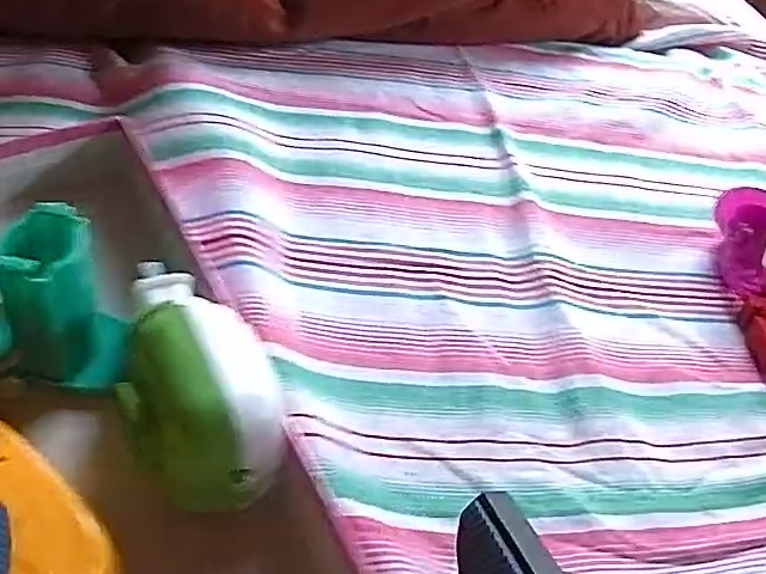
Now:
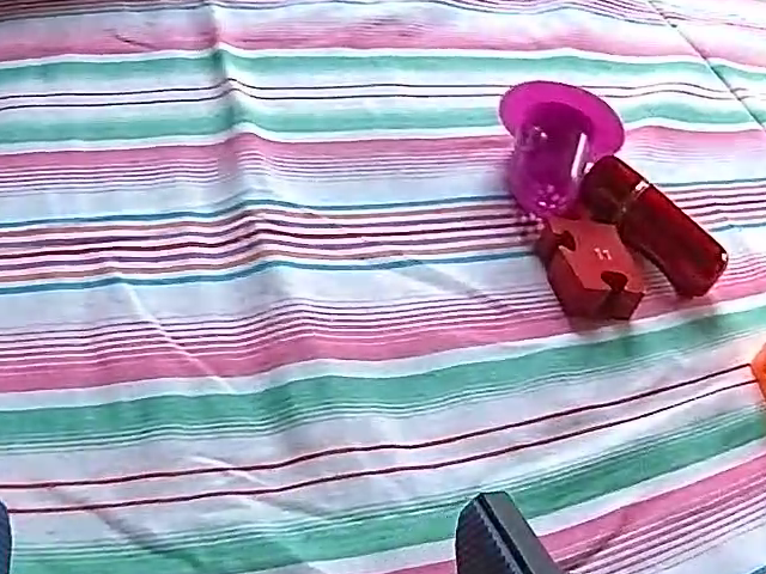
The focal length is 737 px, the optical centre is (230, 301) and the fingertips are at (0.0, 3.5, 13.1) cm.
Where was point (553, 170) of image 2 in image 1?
[753, 258]
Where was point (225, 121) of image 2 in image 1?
[510, 188]
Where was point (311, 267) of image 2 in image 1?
[584, 308]
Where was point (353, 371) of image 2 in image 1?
[617, 387]
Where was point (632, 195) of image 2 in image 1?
out of view
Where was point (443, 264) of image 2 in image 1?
[672, 320]
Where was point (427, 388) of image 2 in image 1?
[665, 406]
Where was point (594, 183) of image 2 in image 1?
out of view
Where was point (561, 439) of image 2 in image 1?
[755, 456]
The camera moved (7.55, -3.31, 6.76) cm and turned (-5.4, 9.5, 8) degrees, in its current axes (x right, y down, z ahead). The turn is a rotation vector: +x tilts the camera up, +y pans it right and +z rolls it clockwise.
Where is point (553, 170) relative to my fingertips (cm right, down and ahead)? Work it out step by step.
Match in image 1: (753, 258)
Lens distortion: too large to triangulate
Depth by eye ≈ 27.2 cm
Right of the camera ≈ 13.0 cm
Down from the camera ≈ -5.3 cm
Offset = (right, down, depth) − fingertips = (13.0, -5.3, 27.2) − (0.0, 3.5, 13.1) = (13.0, -8.8, 14.1) cm
Between the fingers? no
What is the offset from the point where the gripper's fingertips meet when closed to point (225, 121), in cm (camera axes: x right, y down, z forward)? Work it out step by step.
Match in image 1: (510, 188)
Lens distortion: too large to triangulate
Depth by eye ≈ 30.6 cm
Right of the camera ≈ -0.2 cm
Down from the camera ≈ -7.7 cm
Offset = (right, down, depth) − fingertips = (-0.2, -7.7, 30.6) − (0.0, 3.5, 13.1) = (-0.2, -11.2, 17.5) cm
Between the fingers? no
